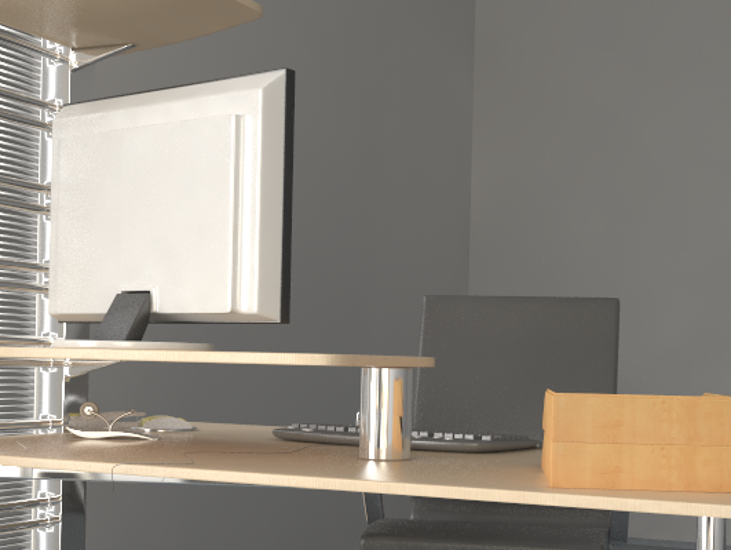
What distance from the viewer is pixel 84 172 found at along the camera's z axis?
204cm

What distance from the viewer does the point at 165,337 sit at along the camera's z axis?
4075 millimetres

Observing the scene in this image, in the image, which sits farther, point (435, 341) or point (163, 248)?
point (435, 341)

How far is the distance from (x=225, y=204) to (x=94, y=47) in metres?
0.71

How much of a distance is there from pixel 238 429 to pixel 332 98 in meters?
2.79

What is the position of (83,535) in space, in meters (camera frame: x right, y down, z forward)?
(-0.55, 0.51, 2.39)

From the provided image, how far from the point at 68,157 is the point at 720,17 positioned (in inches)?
180

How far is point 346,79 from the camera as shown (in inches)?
206

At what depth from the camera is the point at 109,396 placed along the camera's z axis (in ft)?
12.5

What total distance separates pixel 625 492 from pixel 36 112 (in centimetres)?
267

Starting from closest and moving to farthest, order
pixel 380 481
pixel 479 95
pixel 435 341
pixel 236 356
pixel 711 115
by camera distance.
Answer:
pixel 380 481, pixel 236 356, pixel 435 341, pixel 711 115, pixel 479 95

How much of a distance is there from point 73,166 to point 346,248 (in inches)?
125

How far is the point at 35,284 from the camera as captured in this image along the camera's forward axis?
7.67 feet

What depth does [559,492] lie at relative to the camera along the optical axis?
1417 mm

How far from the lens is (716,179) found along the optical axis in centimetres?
587

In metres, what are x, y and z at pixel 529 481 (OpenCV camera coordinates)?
(0.21, 0.26, 1.53)

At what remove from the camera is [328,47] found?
200 inches

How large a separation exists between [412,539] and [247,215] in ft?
2.86

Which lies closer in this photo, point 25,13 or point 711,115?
point 25,13

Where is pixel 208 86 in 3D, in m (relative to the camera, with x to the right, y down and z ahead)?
(-0.24, -0.29, 1.92)

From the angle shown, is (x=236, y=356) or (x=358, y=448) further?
(x=358, y=448)

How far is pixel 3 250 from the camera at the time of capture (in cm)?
353

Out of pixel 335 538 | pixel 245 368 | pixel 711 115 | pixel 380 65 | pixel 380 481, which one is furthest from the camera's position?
pixel 711 115
